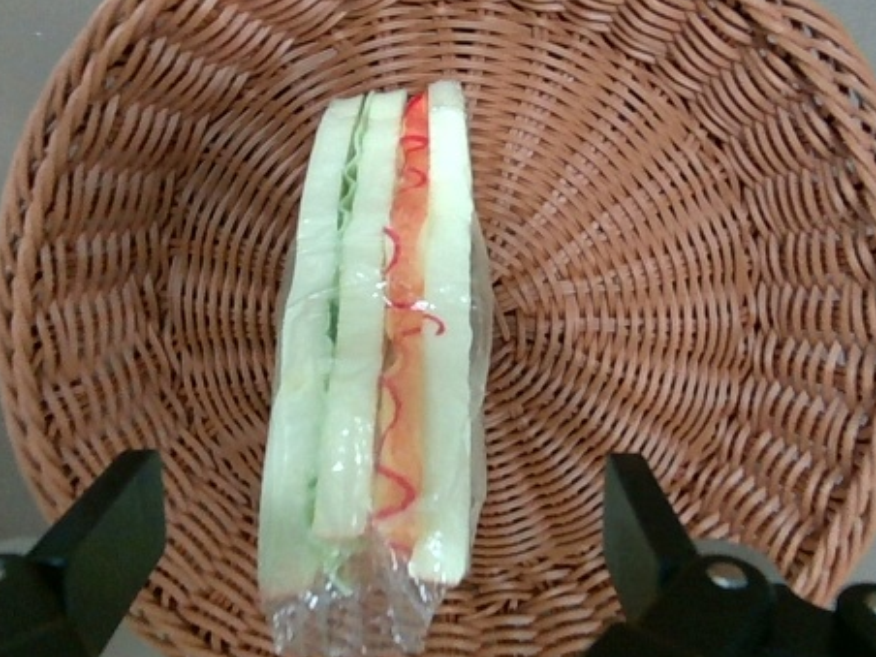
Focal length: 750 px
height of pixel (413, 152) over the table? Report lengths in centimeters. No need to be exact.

roughly 5 centimeters

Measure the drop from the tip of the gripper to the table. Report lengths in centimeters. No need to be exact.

roughly 12 centimeters

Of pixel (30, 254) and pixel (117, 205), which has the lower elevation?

pixel (117, 205)

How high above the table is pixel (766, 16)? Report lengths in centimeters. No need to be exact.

roughly 6 centimeters

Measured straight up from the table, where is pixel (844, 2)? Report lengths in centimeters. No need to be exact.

roughly 0 centimeters

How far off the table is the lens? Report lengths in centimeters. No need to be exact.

roughly 28 centimeters

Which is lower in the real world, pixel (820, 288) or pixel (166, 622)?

pixel (820, 288)

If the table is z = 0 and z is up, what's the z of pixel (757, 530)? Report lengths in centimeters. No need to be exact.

roughly 4 centimeters

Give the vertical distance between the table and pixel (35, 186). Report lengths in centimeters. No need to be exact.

roughly 5 centimeters

